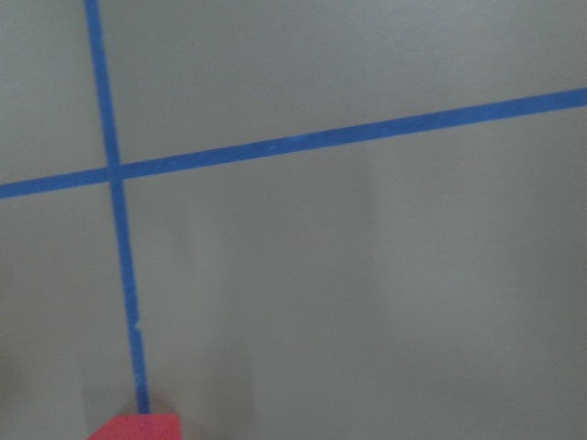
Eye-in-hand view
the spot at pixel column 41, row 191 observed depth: 30 centimetres
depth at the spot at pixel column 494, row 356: 25 centimetres
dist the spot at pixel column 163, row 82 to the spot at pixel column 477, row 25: 20 centimetres
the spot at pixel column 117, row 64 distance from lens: 28 centimetres
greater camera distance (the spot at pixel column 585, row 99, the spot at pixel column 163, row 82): the spot at pixel column 163, row 82
